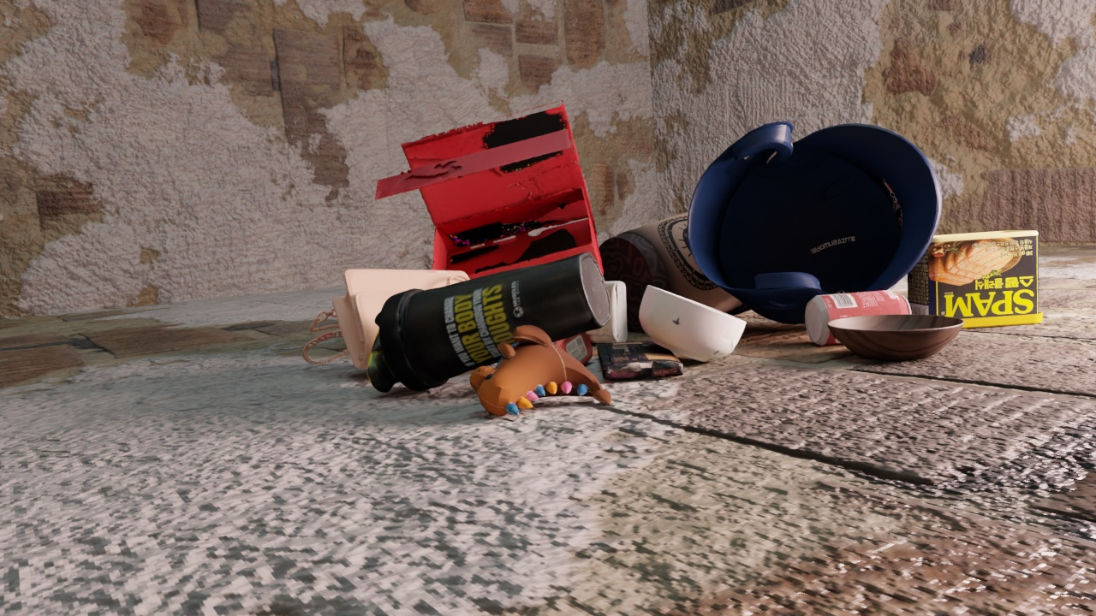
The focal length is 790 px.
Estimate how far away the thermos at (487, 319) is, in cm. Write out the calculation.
Edge pixels: (369, 357), (610, 306)
Real size across the line of sight: about 22.2 cm
Size in pixels = sqrt((610 - 369)^2 + (357 - 306)^2) = 246 px
Distance from the camera = focal length * real size / size in pixels = 790 * 22.2 / 246 = 71.3 cm
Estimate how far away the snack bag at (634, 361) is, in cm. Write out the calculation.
Edge pixels: (599, 362), (679, 360)
Real size across the line of sight: about 8.0 cm
Size in pixels = sqrt((679 - 599)^2 + (362 - 360)^2) = 80 px
Distance from the camera = focal length * real size / size in pixels = 790 * 8.0 / 80 = 79.0 cm
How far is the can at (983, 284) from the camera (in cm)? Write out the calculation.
Edge pixels: (907, 279), (1038, 278)
Real size across the line of sight: about 15.3 cm
Size in pixels = sqrt((1038 - 907)^2 + (279 - 278)^2) = 131 px
Distance from the camera = focal length * real size / size in pixels = 790 * 15.3 / 131 = 92.3 cm
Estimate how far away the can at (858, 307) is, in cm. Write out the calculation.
Edge pixels: (804, 322), (910, 309)
Real size across the line of sight: about 11.4 cm
Size in pixels = sqrt((910 - 804)^2 + (322 - 309)^2) = 107 px
Distance from the camera = focal length * real size / size in pixels = 790 * 11.4 / 107 = 84.2 cm
